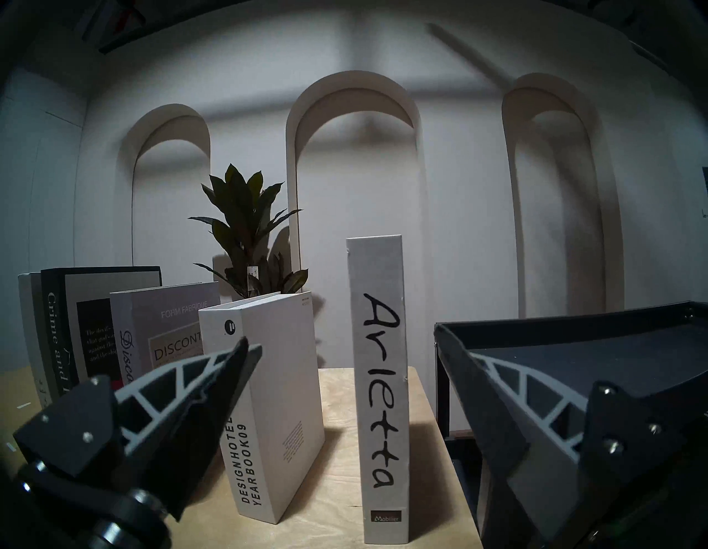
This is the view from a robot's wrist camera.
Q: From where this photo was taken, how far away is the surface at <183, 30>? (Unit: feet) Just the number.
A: 5.1
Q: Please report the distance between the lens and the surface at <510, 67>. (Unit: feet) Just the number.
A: 4.7
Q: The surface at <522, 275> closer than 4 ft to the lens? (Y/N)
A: N.
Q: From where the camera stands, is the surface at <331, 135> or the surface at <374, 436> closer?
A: surface at <374, 436>
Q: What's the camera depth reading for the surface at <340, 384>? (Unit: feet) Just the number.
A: 1.8
